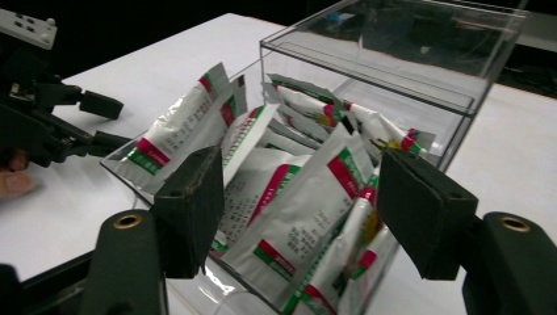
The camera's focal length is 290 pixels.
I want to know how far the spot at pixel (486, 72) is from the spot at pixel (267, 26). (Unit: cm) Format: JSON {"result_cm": 37.3}
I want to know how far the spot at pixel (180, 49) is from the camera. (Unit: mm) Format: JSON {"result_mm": 474}
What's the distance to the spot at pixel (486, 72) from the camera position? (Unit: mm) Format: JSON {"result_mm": 293}
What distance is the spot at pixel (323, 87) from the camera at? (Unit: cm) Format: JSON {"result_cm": 20.8}
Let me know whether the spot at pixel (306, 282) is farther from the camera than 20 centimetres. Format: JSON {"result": false}
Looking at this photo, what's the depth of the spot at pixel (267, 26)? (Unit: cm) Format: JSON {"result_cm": 53.5}
